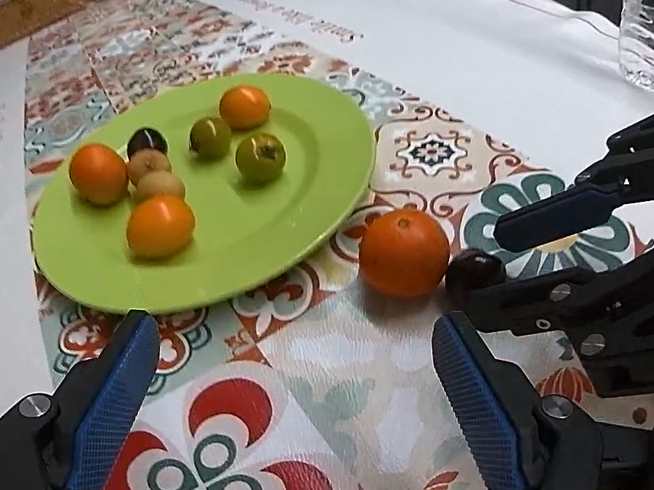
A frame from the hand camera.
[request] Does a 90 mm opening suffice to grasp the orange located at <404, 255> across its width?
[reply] yes
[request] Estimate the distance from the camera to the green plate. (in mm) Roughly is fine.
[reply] 233
